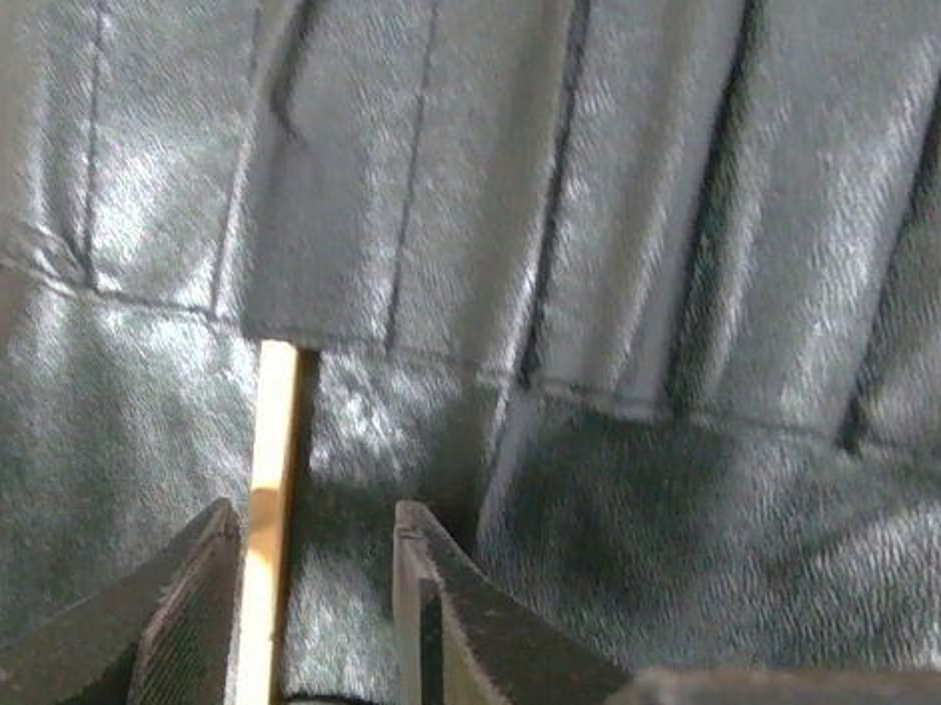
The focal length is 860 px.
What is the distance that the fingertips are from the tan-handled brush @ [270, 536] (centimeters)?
The gap from the gripper tips to the tan-handled brush @ [270, 536] is around 1.1 cm.
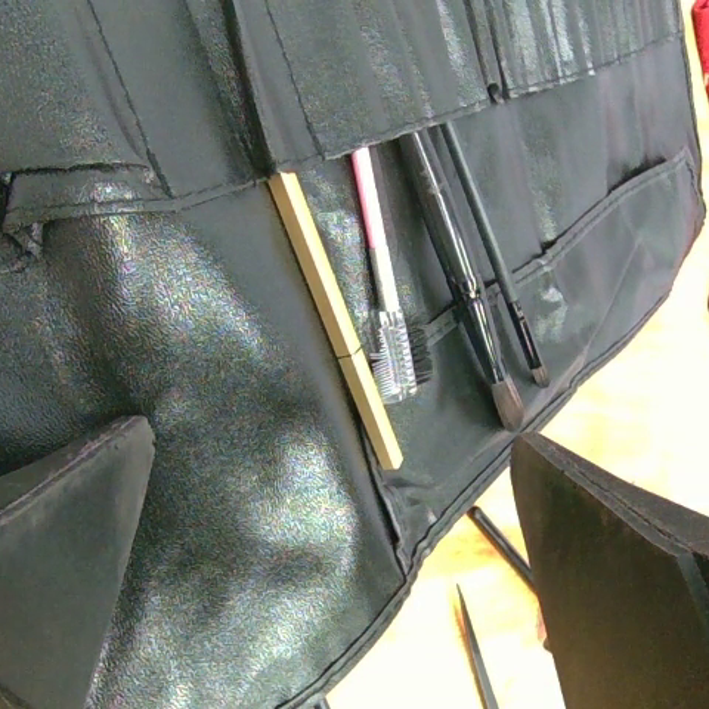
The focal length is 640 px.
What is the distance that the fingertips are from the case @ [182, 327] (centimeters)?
The gap from the gripper tips to the case @ [182, 327] is around 4.5 cm.
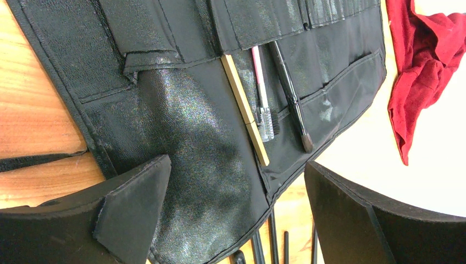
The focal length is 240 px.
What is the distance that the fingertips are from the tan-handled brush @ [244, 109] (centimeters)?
The gap from the gripper tips to the tan-handled brush @ [244, 109] is around 5.4 cm.
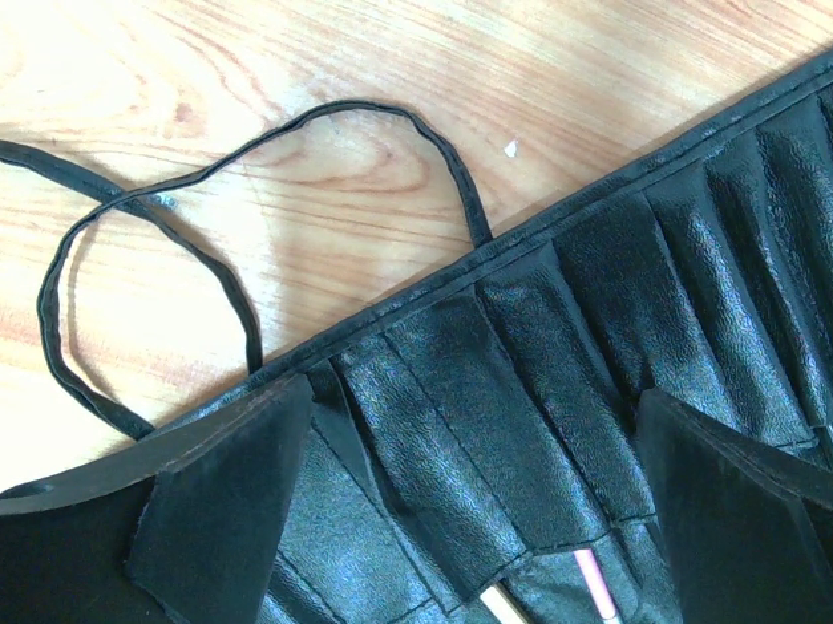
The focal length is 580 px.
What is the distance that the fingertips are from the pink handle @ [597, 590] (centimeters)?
The gap from the gripper tips to the pink handle @ [597, 590] is around 7.8 cm.
